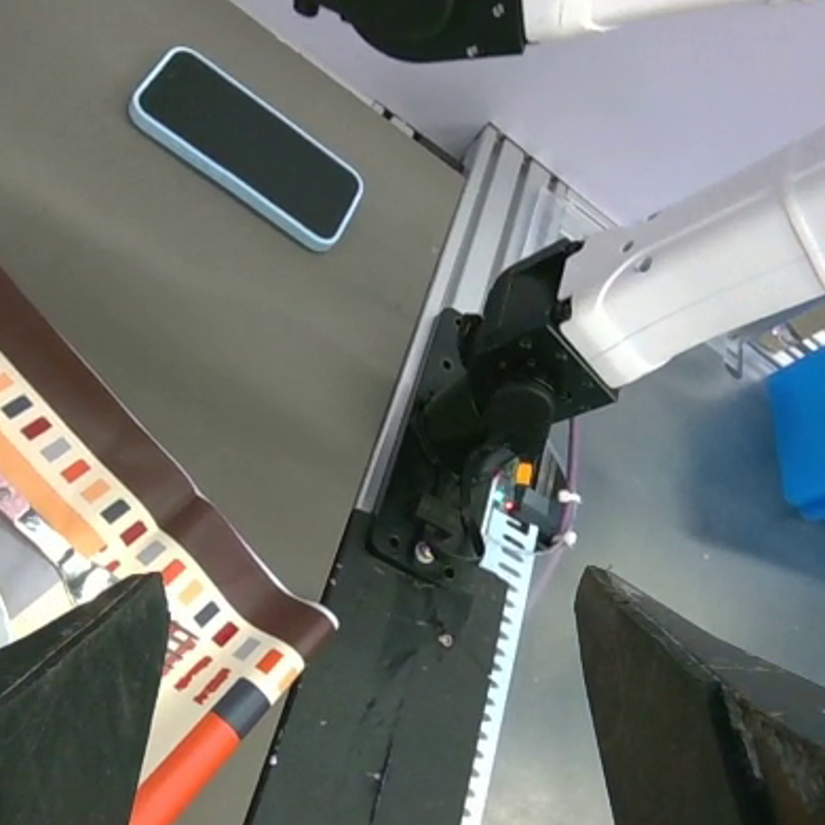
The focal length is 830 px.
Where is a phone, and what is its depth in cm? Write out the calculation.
Location: (247, 148)
Edges: (148, 75), (347, 225)
Size in pixels = √((347 - 148)² + (225 - 75)²) = 249 px
Physical size ≈ 15.3 cm
Depth = focal length × physical size / size in pixels = 830 × 15.3 / 249 = 51.0 cm
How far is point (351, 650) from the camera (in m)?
0.45
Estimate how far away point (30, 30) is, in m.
0.49
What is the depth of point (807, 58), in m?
0.60
